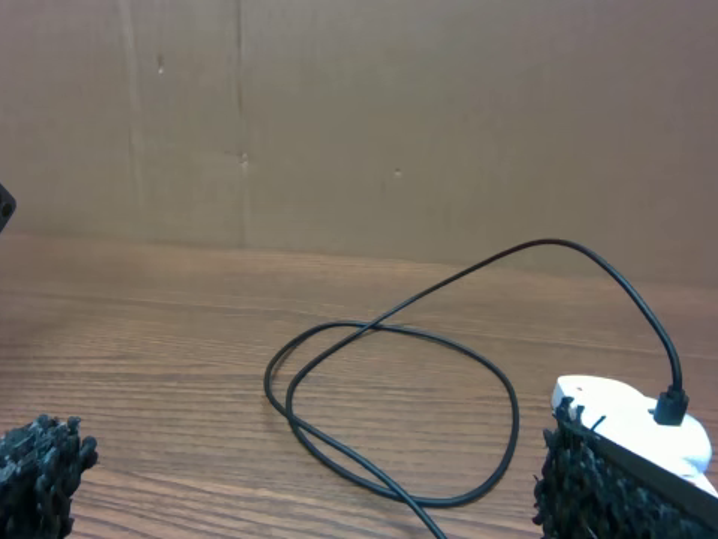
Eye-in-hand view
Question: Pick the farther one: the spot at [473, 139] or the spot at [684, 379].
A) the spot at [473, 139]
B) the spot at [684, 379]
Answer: A

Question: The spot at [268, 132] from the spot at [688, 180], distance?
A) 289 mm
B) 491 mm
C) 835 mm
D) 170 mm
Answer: B

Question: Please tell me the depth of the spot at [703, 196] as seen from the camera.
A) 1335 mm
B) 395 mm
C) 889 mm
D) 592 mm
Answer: D

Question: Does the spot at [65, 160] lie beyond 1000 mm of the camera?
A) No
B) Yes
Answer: A

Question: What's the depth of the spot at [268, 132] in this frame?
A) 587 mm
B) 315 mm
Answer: A

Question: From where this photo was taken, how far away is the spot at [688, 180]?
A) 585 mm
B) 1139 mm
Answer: A

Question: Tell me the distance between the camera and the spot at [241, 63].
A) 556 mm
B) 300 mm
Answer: A

